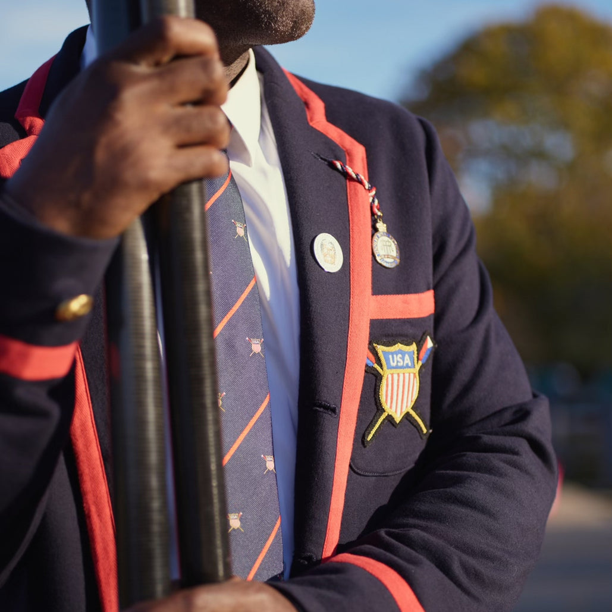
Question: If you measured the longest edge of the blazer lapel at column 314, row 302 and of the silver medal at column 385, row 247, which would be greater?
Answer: The blazer lapel.

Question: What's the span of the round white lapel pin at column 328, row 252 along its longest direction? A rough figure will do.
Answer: 3 cm.

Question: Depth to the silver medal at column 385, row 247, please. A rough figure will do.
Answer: 105 cm.

